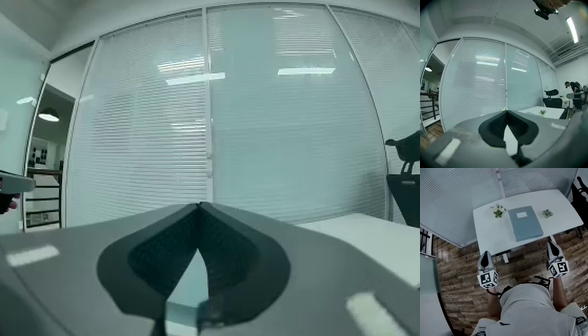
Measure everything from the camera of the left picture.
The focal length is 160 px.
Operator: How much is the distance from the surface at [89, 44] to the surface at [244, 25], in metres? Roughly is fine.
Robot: 1.55 metres
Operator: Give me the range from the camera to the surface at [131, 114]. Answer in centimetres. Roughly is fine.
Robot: 93 centimetres
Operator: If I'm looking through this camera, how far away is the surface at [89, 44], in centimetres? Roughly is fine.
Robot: 103 centimetres
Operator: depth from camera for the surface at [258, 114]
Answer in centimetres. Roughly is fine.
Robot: 81 centimetres
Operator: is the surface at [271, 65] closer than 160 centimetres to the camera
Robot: Yes
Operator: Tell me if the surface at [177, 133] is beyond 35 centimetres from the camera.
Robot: Yes
